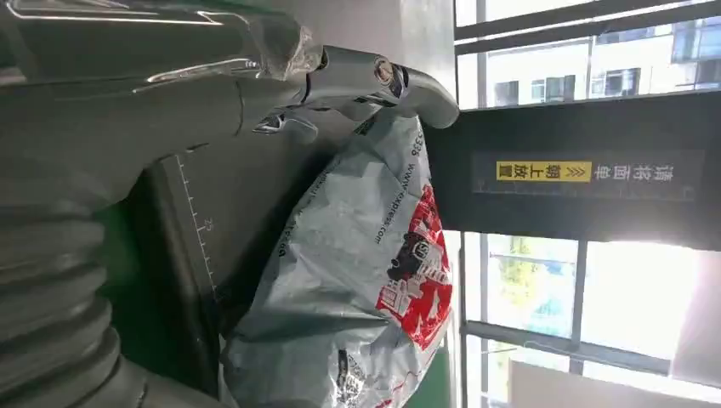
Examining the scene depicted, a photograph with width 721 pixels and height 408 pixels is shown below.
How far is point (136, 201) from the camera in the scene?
0.19 meters

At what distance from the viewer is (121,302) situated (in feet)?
0.64

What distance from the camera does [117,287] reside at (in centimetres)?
19.1

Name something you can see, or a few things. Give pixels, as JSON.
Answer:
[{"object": "parcel", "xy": [357, 281]}]

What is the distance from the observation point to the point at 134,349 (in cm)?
20.2
